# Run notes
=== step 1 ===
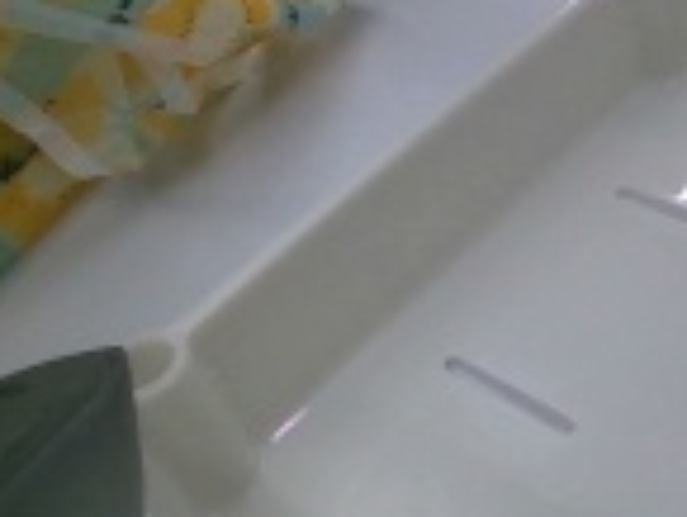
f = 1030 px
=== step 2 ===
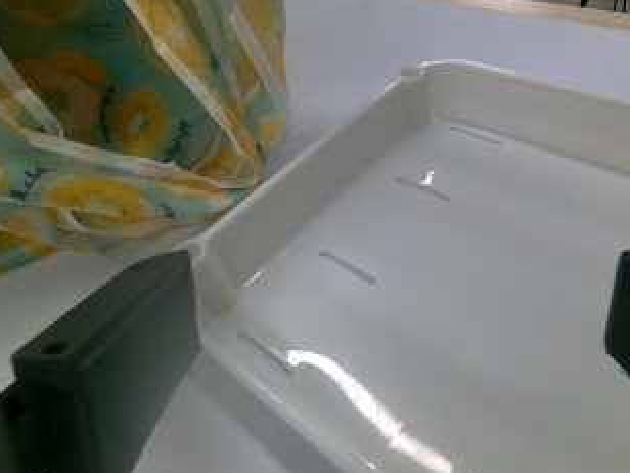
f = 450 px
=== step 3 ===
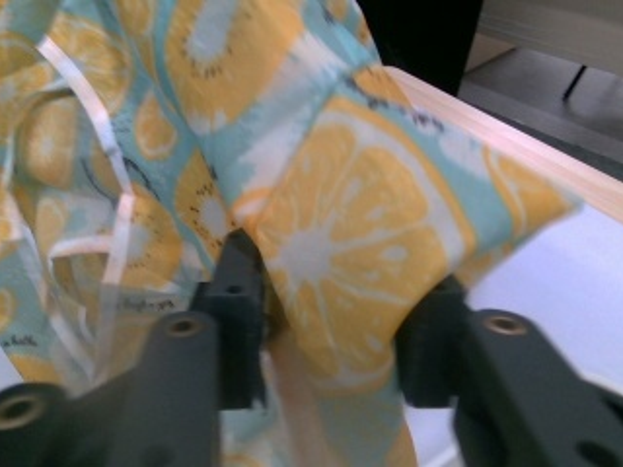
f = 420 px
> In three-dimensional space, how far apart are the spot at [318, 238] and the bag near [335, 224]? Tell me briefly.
Estimated: 0.5 cm.
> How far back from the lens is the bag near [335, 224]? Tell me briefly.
Somewhere near 8.7 cm.
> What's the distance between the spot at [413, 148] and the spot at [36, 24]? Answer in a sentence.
It's about 15.8 cm.
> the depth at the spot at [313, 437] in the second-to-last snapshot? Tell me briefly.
Roughly 16.0 cm from the viewpoint.
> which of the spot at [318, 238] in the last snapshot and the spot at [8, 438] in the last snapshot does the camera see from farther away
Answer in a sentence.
That's the spot at [318, 238] in the last snapshot.
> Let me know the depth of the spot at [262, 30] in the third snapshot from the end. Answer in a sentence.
Its depth is about 28.7 cm.
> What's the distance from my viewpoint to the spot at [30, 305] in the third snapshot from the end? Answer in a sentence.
The depth is 27.6 cm.
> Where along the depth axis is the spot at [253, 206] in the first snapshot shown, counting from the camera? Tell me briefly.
Depth: 28.2 cm.
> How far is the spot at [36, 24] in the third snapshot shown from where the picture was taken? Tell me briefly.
15.5 cm from the camera.
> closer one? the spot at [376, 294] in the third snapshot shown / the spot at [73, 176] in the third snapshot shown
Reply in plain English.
Going with the spot at [376, 294] in the third snapshot shown.
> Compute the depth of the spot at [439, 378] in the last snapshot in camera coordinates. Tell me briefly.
Approximately 7.9 cm.
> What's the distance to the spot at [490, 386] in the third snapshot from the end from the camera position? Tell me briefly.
Roughly 21.4 cm from the viewpoint.
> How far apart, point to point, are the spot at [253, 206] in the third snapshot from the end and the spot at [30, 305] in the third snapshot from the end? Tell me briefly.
Straight line: 6.1 cm.
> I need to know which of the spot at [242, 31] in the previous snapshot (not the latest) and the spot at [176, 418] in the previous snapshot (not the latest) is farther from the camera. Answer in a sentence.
The spot at [242, 31] in the previous snapshot (not the latest) is more distant.
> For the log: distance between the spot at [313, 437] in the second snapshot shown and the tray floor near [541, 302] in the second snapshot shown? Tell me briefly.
Best guess: 10.6 cm.
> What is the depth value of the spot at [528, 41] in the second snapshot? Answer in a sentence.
Its depth is about 31.9 cm.
